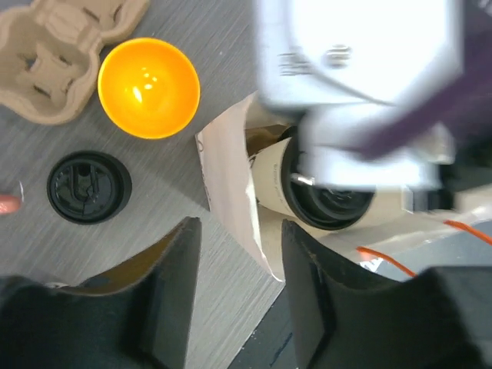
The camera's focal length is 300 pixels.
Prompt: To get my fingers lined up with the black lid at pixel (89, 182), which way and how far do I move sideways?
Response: 17.8 centimeters to the left

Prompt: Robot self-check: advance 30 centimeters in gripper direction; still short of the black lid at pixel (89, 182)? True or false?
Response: false

